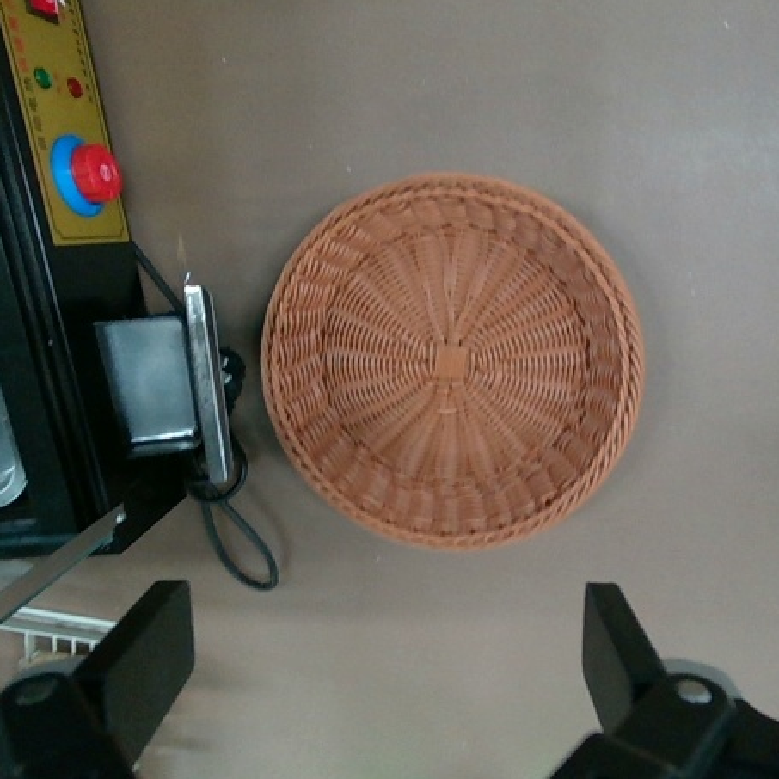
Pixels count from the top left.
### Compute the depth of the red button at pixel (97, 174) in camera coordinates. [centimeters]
Roughly 48 cm.

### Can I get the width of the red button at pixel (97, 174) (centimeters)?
Roughly 3 cm.

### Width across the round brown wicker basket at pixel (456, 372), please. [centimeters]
Roughly 29 cm.

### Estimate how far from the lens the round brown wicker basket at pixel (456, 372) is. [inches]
Roughly 21 in.

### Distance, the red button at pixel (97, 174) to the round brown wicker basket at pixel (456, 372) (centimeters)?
Roughly 30 cm.

